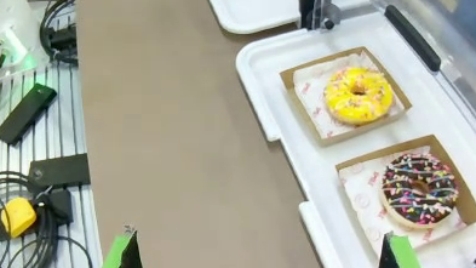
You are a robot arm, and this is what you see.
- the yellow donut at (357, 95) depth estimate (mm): 588
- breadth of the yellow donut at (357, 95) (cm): 9.2
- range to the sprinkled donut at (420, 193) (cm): 47.7
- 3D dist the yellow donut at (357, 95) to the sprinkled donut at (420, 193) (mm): 170
